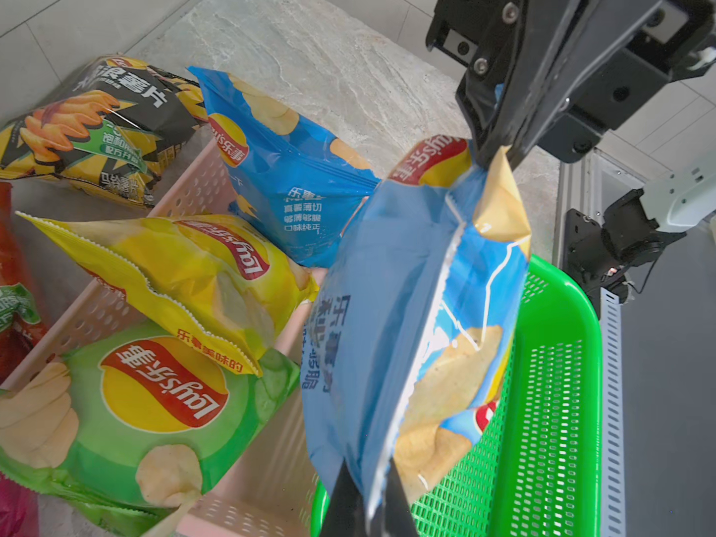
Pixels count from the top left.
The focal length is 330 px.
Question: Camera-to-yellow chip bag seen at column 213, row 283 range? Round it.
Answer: 22 cm.

